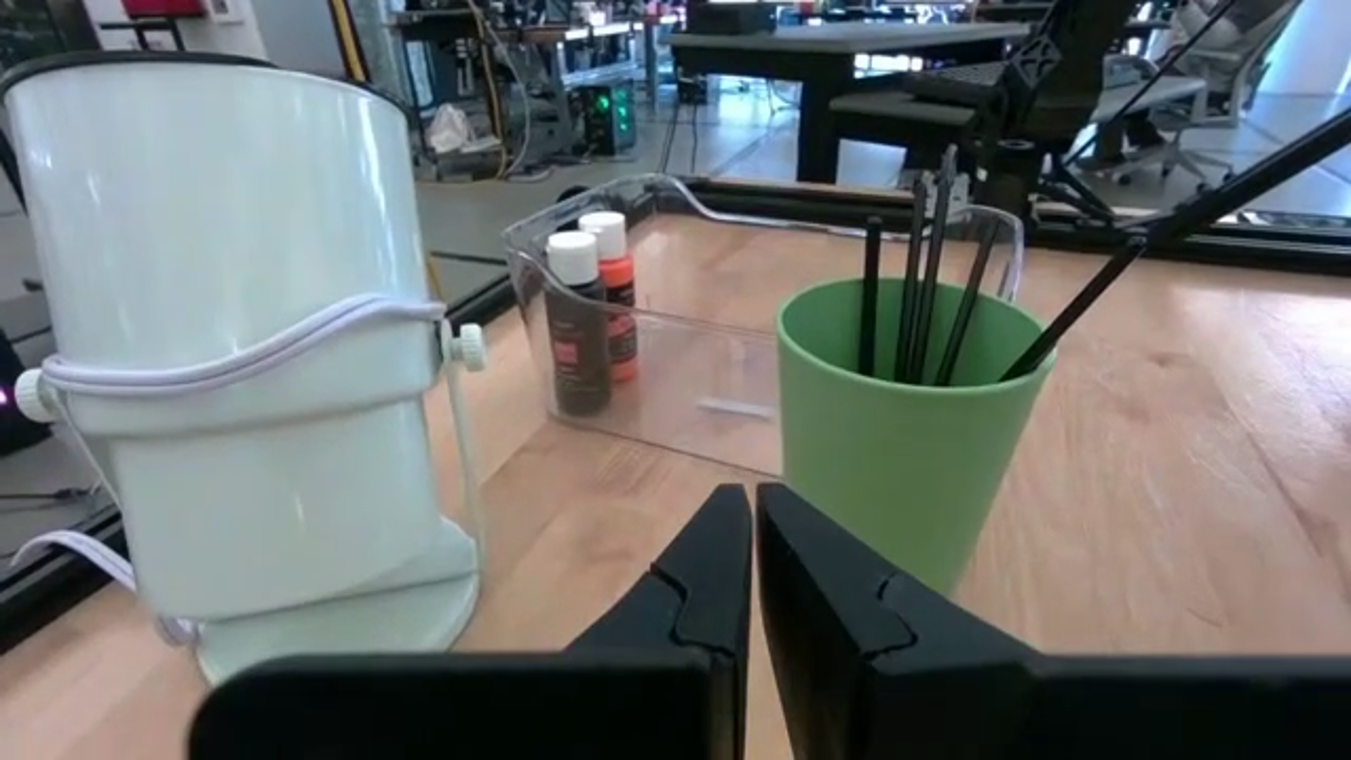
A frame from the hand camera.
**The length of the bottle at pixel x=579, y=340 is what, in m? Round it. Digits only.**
0.10

